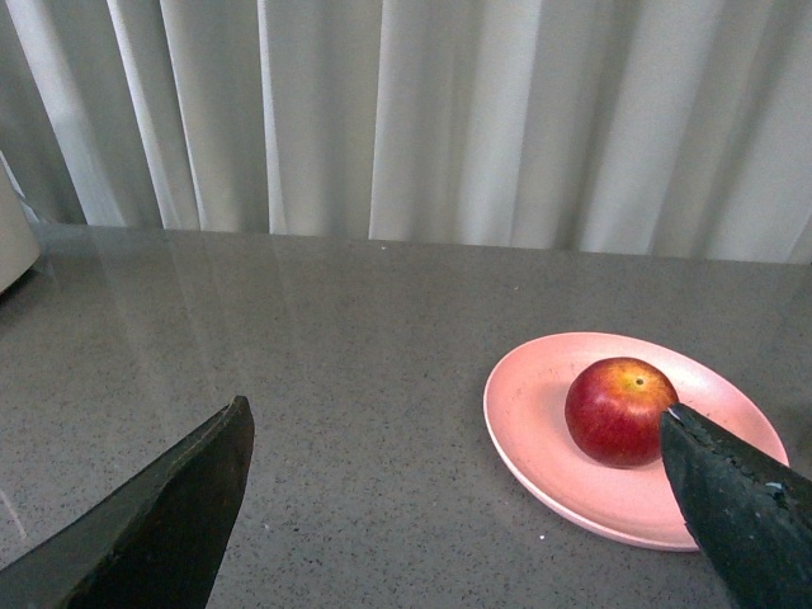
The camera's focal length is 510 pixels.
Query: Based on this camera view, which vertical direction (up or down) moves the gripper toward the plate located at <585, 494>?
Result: down
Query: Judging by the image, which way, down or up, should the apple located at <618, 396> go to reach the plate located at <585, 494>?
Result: down
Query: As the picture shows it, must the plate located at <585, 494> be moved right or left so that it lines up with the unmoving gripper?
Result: left
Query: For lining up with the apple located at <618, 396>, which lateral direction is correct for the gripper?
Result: right
